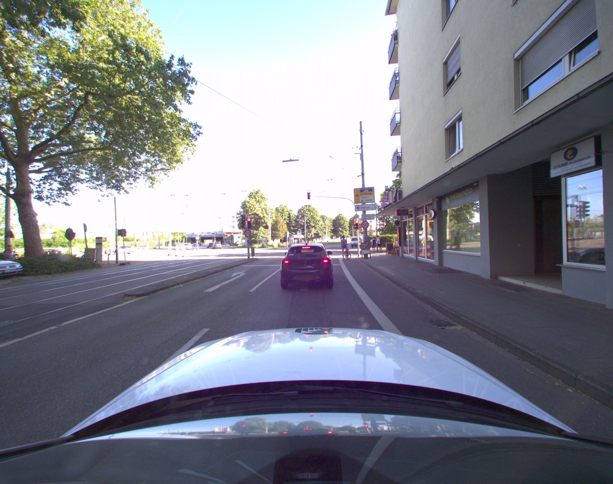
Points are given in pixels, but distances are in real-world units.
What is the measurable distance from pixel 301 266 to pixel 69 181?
68.7ft

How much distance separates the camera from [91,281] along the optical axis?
9.64 m

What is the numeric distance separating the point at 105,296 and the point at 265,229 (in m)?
55.7

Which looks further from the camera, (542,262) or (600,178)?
(542,262)

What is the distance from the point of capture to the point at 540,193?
707 cm

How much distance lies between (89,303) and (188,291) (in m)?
2.24

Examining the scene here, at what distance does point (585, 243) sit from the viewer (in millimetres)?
4453

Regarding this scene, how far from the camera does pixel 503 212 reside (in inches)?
275

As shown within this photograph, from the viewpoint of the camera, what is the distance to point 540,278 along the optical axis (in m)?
6.19

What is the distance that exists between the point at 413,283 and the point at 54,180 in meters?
24.7

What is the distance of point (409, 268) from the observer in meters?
10.2

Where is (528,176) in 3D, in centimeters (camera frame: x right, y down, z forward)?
(654, -191, 690)

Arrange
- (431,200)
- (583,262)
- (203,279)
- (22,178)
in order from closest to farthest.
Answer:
(583,262) → (203,279) → (431,200) → (22,178)

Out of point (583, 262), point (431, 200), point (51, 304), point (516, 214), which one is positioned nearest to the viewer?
point (583, 262)

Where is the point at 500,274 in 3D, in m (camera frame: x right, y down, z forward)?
(5.75, 1.03, 6.94)

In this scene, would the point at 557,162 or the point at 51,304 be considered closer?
the point at 557,162

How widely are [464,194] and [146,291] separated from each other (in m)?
11.1

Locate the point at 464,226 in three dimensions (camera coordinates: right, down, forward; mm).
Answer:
(6504, -579, 9721)

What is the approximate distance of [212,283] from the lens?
27.5 feet

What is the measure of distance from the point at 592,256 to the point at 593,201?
1.05 metres

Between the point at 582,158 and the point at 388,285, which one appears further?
the point at 388,285

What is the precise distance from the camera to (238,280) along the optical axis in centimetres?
886

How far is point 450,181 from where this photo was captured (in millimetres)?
7778
